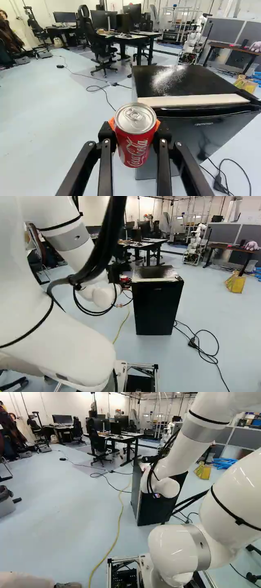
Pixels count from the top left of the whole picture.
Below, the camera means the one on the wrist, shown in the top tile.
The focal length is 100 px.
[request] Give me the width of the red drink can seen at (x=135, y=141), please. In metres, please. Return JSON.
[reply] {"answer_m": 0.050}
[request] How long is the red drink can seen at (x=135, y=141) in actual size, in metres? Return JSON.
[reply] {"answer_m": 0.112}
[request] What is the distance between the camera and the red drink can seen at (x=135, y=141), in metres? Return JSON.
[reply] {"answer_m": 0.126}
